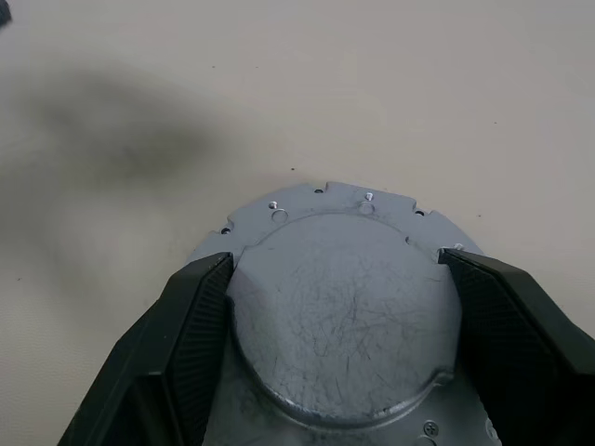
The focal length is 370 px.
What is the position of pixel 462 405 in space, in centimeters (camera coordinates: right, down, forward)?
(3.6, 3.9, 7.8)

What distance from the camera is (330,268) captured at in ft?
0.305

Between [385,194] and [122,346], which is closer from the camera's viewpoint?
[122,346]

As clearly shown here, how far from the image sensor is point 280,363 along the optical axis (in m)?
0.078

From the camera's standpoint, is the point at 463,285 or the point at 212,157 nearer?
the point at 463,285

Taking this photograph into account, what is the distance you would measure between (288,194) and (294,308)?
4.1 cm

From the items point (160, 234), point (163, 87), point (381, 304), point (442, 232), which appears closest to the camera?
point (381, 304)

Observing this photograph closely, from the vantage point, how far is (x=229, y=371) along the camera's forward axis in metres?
0.083

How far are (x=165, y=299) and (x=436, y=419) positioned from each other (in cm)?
6.1

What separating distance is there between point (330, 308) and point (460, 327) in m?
0.030

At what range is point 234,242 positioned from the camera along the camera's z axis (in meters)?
0.105

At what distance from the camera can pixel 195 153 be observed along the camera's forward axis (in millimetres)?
164

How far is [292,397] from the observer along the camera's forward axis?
7.4 cm

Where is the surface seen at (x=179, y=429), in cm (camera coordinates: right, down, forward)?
(-1.9, 3.5, 6.2)

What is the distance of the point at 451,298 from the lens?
88 millimetres

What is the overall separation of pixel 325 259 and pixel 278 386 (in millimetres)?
33

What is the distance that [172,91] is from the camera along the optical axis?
0.188 m

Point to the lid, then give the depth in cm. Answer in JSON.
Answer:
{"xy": [344, 317], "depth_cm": 8.5}
